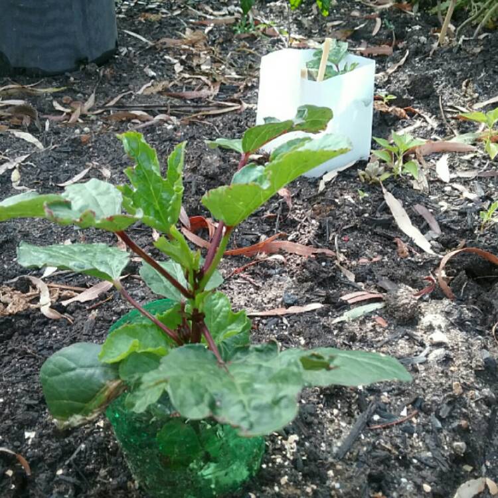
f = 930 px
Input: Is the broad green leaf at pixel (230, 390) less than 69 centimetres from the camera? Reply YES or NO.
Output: YES
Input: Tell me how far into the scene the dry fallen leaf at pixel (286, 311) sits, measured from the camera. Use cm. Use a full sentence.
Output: The camera is separated from the dry fallen leaf at pixel (286, 311) by 82.5 centimetres.
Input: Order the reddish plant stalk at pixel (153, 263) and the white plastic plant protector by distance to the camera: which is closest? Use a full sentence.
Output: Between the reddish plant stalk at pixel (153, 263) and the white plastic plant protector, the lens is nearest to the reddish plant stalk.
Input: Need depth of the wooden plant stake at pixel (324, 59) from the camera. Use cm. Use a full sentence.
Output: The distance between the lens and the wooden plant stake at pixel (324, 59) is 100.4 centimetres.
